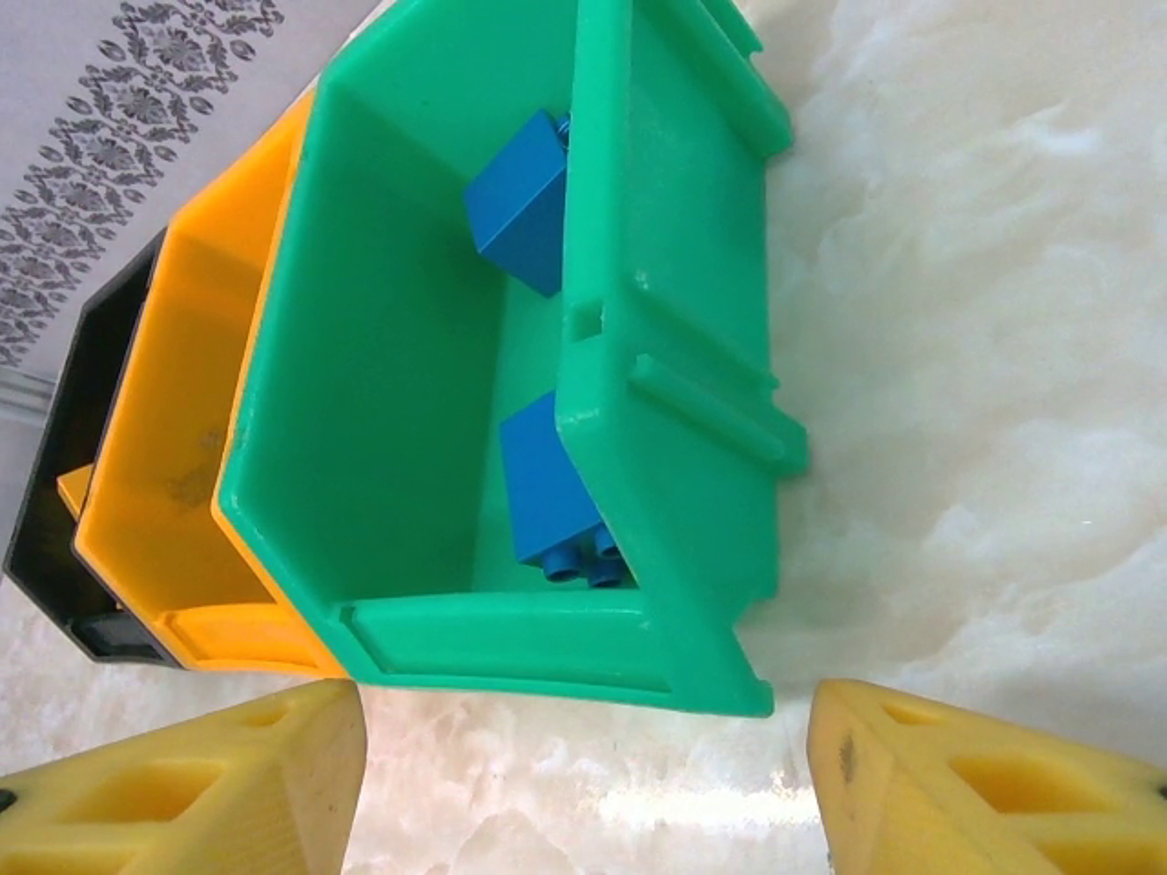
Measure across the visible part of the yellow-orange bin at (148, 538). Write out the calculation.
Physical span ~ 18.2 cm
Edge pixels: (186, 204), (213, 670)
Apparent span = sqrt((213 - 186)**2 + (670 - 204)**2) = 467 px
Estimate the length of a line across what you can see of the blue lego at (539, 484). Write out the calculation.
Physical span ~ 4.3 cm
Edge pixels: (511, 417), (577, 576)
Apparent span = sqrt((577 - 511)**2 + (576 - 417)**2) = 172 px
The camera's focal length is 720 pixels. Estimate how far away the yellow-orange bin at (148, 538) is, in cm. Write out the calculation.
Depth = focal length * physical span / apparent span = 720 * 18.2 / 467 = 28.1 cm
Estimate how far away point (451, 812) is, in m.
0.208
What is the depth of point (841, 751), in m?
0.083
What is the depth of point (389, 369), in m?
0.210
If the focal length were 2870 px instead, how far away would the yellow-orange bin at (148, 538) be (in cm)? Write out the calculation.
Depth = focal length * physical span / apparent span = 2870 * 18.2 / 467 = 111.9 cm
